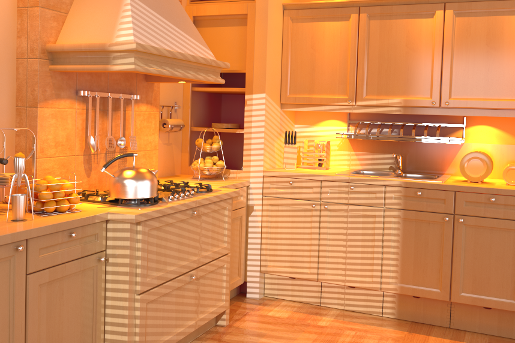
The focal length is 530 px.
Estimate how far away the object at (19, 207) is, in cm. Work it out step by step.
Opposite edges: (18, 193), (18, 221)
Actual span ~ 11.6 cm
Span in the image = 221 - 193 = 28 px
Depth = focal length * actual span / span in the image = 530 * 11.6 / 28 = 219.6 cm
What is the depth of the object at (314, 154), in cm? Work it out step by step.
Opposite edges: (298, 154), (330, 154)
Actual span ~ 25.3 cm
Span in the image = 330 - 298 = 32 px
Depth = focal length * actual span / span in the image = 530 * 25.3 / 32 = 419.0 cm
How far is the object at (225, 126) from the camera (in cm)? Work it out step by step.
Opposite edges: (211, 125), (239, 126)
Actual span ~ 22.1 cm
Span in the image = sqrt((239 - 211)**2 + (126 - 125)**2) = 28 px
Depth = focal length * actual span / span in the image = 530 * 22.1 / 28 = 418.3 cm
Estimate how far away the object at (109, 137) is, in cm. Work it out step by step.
Opposite edges: (110, 95), (110, 151)
Actual span ~ 32.4 cm
Span in the image = 151 - 95 = 56 px
Depth = focal length * actual span / span in the image = 530 * 32.4 / 56 = 306.6 cm
